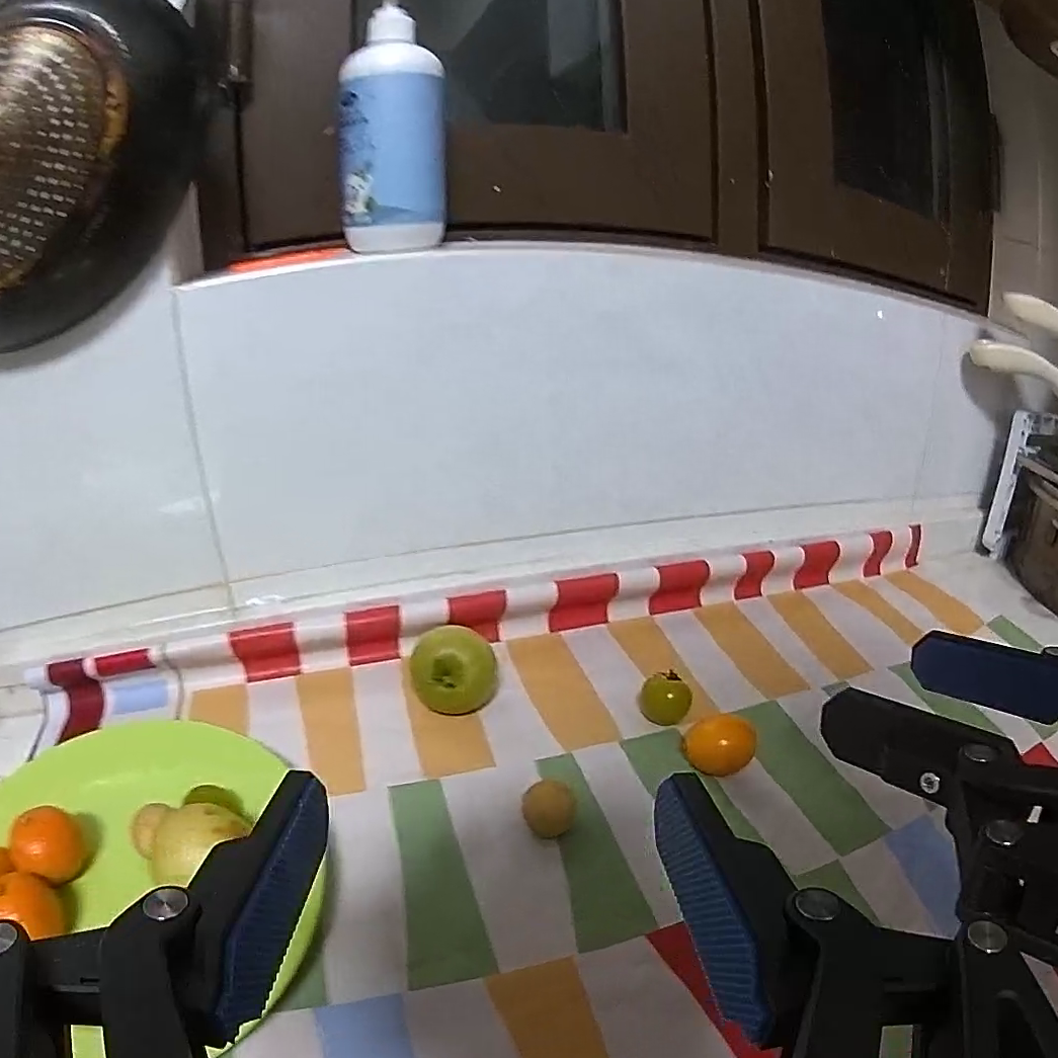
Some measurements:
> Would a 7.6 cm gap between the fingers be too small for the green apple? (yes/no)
no
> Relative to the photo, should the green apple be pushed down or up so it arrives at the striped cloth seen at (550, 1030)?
down
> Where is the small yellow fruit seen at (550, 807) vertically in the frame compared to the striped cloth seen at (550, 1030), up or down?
up
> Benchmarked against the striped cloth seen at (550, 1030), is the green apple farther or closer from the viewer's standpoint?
farther
